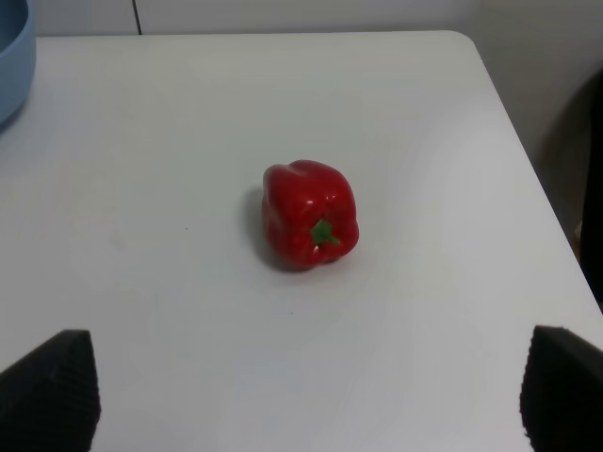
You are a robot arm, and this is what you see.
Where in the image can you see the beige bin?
I can't spot any beige bin.
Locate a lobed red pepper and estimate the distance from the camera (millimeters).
(310, 227), 420 millimetres
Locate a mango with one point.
The camera can't see the mango from here.
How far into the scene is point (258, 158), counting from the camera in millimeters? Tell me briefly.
The camera depth at point (258, 158) is 530 millimetres.
